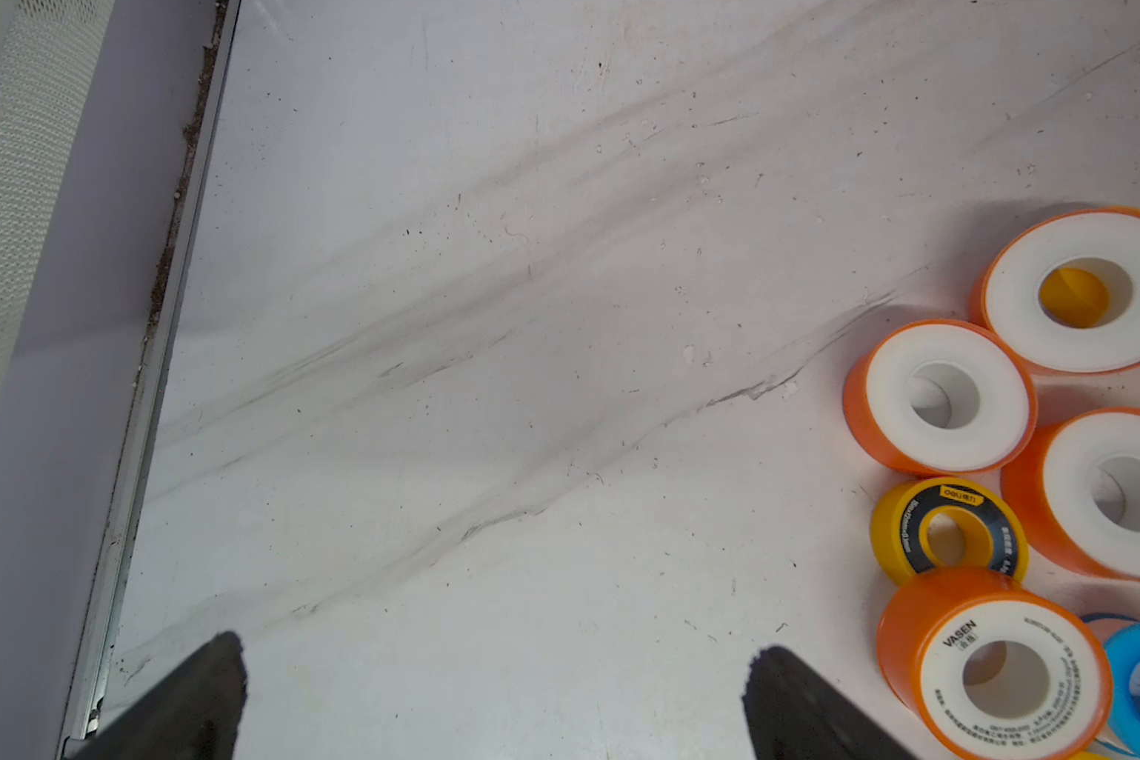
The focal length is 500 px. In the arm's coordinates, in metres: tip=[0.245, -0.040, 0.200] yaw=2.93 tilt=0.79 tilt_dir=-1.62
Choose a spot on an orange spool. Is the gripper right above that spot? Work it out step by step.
Orange spool: at (990, 659)
Spot straight below the gripper: (570, 602)
Error right in the picture ≈ 0.187 m
Error up in the picture ≈ -0.022 m
Picture right, in the arm's axes = (cos(yaw), sin(yaw)) = (cos(2.93), sin(2.93)) = (-0.978, 0.210)
Picture up, in the arm's axes = (-sin(yaw), cos(yaw)) = (-0.210, -0.978)
Move = error right * picture right + error up * picture up = 0.187 * (-0.978, 0.210) + (-0.022) * (-0.210, -0.978) = (-0.178, 0.061) m
Goal = tip + move = (0.245, -0.040) + (-0.178, 0.061) = (0.067, 0.021) m
Length of the move = sqrt((-0.178)^2 + 0.061^2) = 0.188 m
Lined up (within 0.02 m)? 0.188 >= 0.02, so no
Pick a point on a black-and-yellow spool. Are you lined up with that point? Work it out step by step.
Black-and-yellow spool: at (995, 544)
Spot straight below the gripper: (570, 602)
Error right in the picture ≈ 0.198 m
Error up in the picture ≈ 0.024 m
Picture right, in the arm's axes = (cos(yaw), sin(yaw)) = (cos(2.93), sin(2.93)) = (-0.978, 0.210)
Picture up, in the arm's axes = (-sin(yaw), cos(yaw)) = (-0.210, -0.978)
Move = error right * picture right + error up * picture up = 0.198 * (-0.978, 0.210) + 0.024 * (-0.210, -0.978) = (-0.199, 0.018) m
Goal = tip + move = (0.245, -0.040) + (-0.199, 0.018) = (0.046, -0.022) m
Length of the move = sqrt((-0.199)^2 + 0.018^2) = 0.200 m
Lined up (within 0.02 m)? 0.200 >= 0.02, so no
